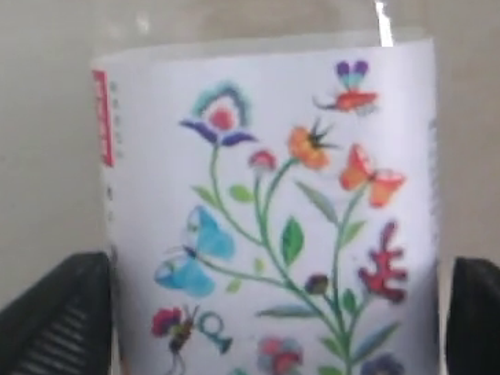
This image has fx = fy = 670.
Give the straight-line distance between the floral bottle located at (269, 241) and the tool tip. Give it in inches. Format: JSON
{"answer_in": 0.7}
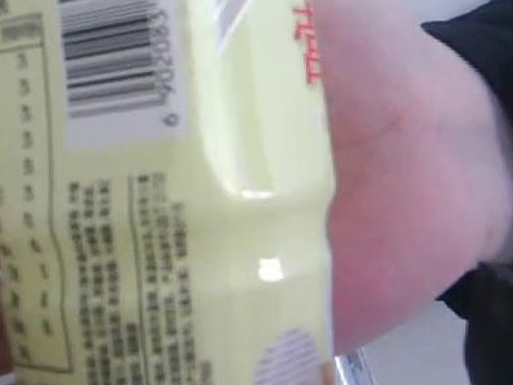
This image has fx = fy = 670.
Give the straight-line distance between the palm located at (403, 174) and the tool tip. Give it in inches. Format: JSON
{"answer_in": 1.6}
